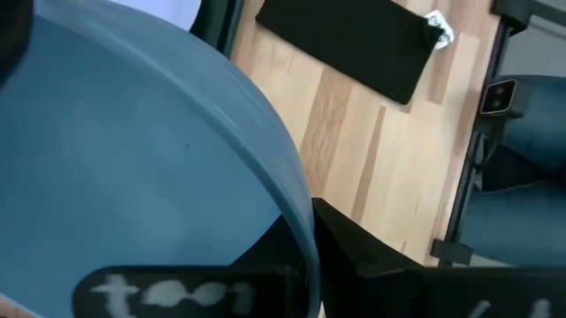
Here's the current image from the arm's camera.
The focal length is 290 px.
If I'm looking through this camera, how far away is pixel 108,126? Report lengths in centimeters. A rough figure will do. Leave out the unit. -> 12
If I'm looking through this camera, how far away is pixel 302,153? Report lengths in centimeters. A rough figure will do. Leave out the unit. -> 38
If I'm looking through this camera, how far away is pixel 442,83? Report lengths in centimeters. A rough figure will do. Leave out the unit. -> 40
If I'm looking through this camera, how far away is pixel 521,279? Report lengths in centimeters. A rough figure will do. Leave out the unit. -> 3
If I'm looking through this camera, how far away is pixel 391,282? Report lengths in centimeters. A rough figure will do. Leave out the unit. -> 4
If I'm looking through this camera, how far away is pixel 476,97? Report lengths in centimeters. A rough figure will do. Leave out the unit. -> 41
